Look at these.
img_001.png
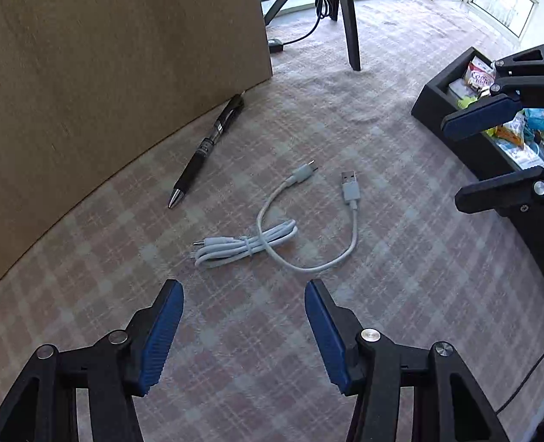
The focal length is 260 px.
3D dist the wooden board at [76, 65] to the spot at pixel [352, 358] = 230 mm
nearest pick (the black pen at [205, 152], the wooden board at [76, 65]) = the wooden board
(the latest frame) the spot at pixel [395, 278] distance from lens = 187 mm
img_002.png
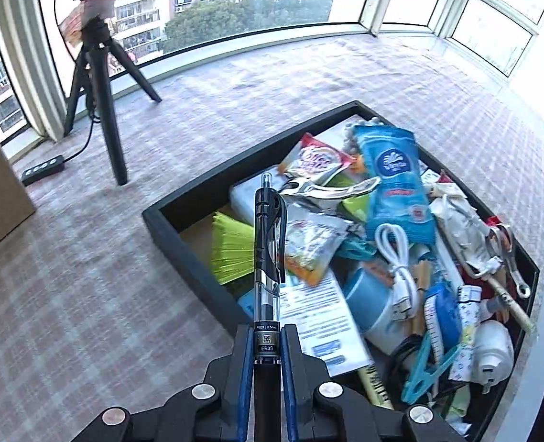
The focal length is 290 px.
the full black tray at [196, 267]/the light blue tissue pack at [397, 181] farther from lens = the light blue tissue pack
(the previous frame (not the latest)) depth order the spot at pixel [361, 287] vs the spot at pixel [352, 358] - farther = the spot at pixel [361, 287]
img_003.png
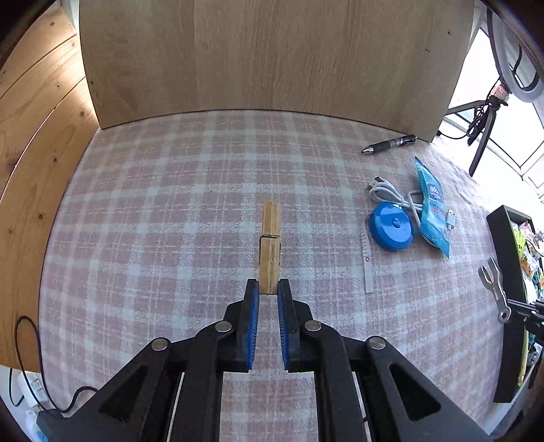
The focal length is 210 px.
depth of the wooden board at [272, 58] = 203 mm
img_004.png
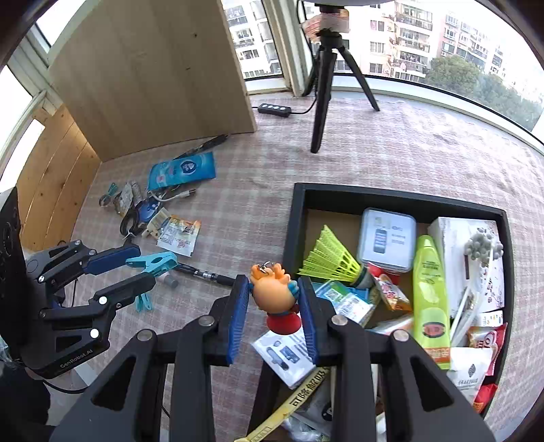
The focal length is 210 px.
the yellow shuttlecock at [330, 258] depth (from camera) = 194 mm
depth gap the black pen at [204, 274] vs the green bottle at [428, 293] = 112 mm
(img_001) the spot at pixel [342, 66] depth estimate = 290 mm
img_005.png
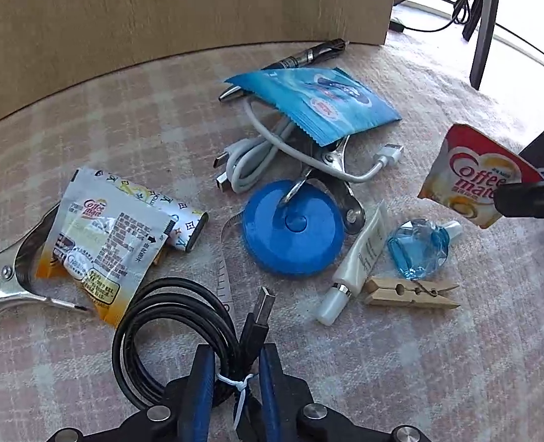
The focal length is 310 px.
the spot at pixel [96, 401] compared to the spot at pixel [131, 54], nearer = the spot at pixel [96, 401]
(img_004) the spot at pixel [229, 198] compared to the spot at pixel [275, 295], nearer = the spot at pixel [275, 295]
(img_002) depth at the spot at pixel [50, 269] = 233 mm
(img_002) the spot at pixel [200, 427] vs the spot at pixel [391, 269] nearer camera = the spot at pixel [200, 427]
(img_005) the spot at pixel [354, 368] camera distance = 130 mm
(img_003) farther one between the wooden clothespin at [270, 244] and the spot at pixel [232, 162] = the spot at pixel [232, 162]
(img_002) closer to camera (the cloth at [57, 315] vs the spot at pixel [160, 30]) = the cloth at [57, 315]
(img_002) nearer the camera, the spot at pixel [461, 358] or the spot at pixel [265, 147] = the spot at pixel [461, 358]
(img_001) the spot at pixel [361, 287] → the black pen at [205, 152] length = 165 mm
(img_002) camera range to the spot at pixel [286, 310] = 196 mm
